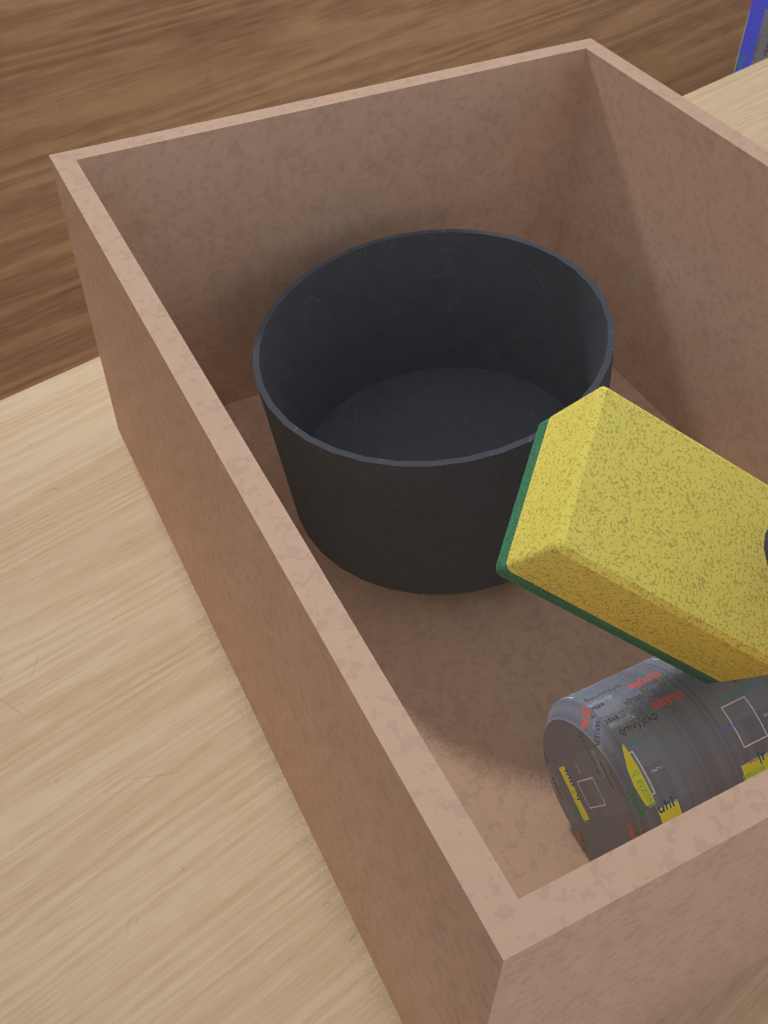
Question: What's the depth to the pot at [425, 390]?
Answer: About 582 mm.

Question: Camera-to-sponge at [644, 538] range?
Answer: Maybe 329 mm.

Question: Tell me how far into the scene the spot at pixel [762, 81] sits, measured from the camera.
Answer: Its depth is about 909 mm.

Question: Please tell me whether the spot at pixel [633, 119] or the spot at pixel [360, 981] is farther from the camera.
Answer: The more distant is the spot at pixel [633, 119].

Question: In this picture, how far from the camera is the spot at pixel [450, 168]?
Answer: Roughly 557 mm from the viewpoint.

Question: What's the depth of the spot at pixel [553, 396] in this frame?
Answer: I'd say 566 mm.

